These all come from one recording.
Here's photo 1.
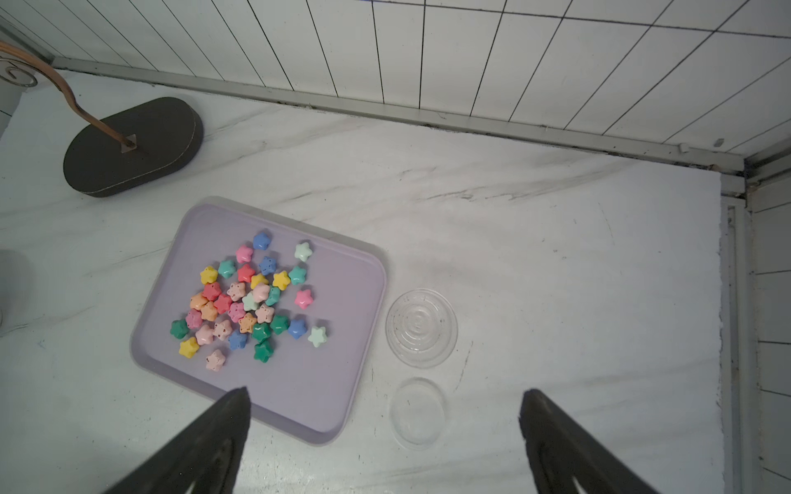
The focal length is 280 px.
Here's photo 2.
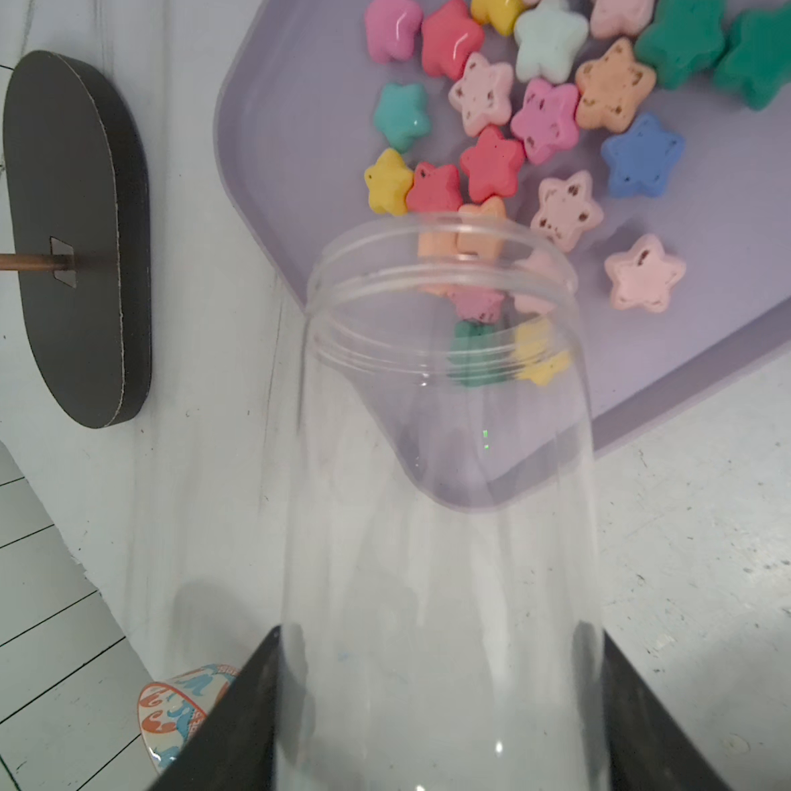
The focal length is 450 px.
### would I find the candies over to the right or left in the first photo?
left

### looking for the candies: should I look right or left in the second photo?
right

